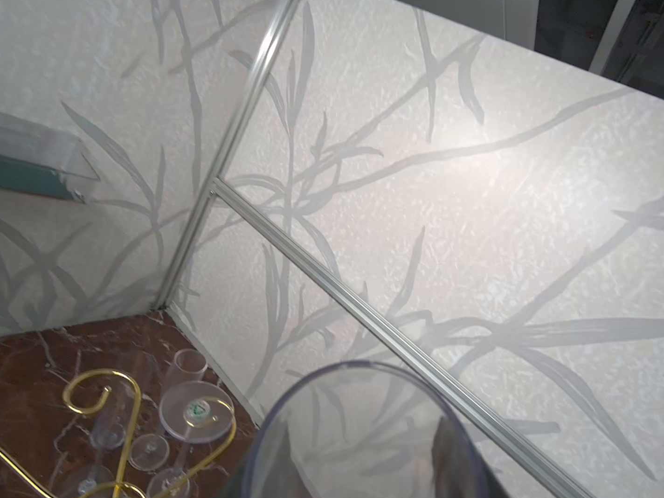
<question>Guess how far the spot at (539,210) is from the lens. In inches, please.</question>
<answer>Roughly 20.8 inches from the viewpoint.</answer>
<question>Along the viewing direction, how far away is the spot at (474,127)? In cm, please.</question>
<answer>It's roughly 58.3 centimeters from the lens.</answer>
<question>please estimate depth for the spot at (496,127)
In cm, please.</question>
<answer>Roughly 56.4 centimeters from the viewpoint.</answer>
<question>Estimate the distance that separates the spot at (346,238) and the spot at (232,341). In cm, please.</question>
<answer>About 43.0 centimeters.</answer>
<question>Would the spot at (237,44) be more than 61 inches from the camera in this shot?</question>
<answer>no</answer>
